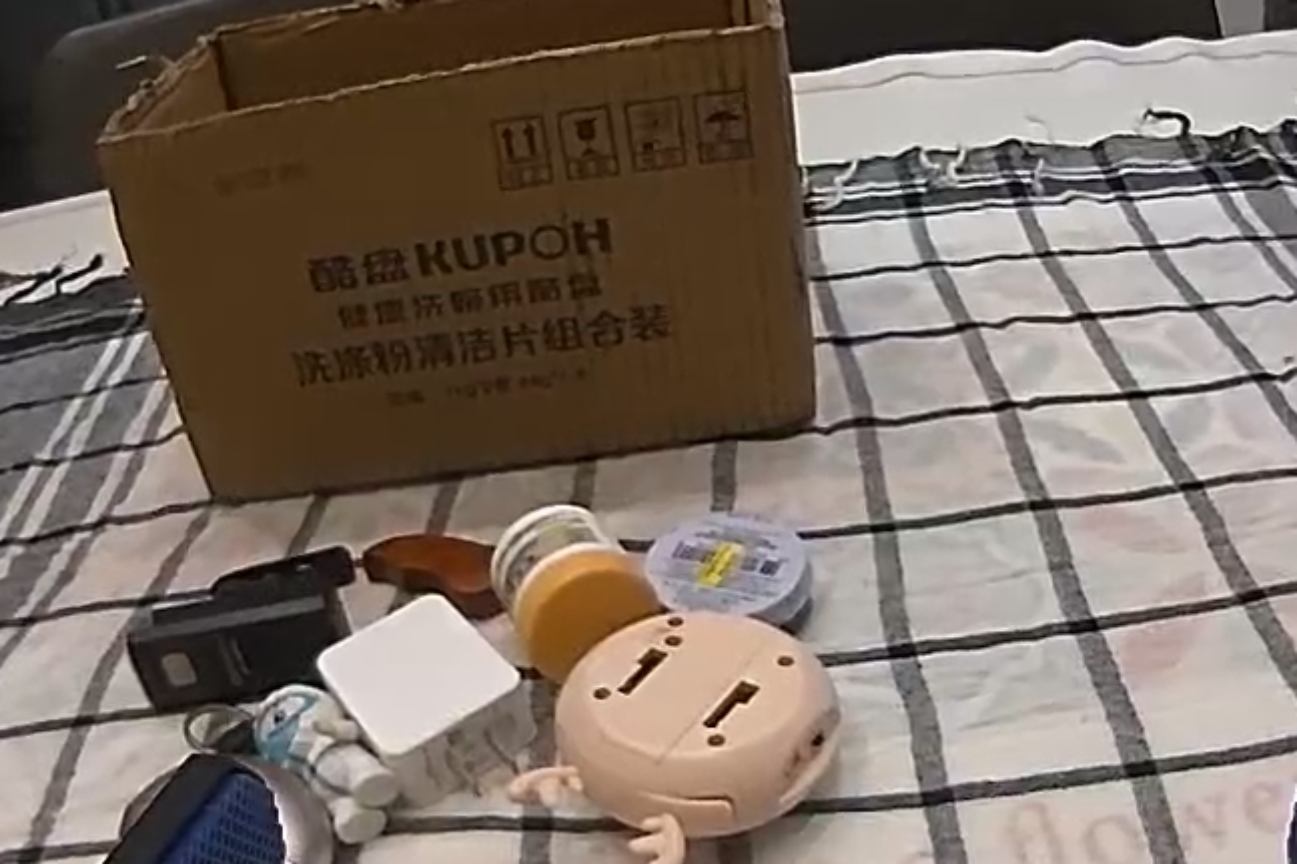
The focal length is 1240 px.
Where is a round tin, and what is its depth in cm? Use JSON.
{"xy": [730, 576], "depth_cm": 36.1}
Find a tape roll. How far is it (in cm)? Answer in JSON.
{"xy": [564, 582], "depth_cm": 33.2}
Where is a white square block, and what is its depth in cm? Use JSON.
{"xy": [415, 680], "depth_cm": 32.7}
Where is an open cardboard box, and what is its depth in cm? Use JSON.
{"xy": [472, 231], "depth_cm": 39.0}
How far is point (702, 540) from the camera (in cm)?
37.5
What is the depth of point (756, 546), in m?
0.372
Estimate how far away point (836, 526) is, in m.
0.405
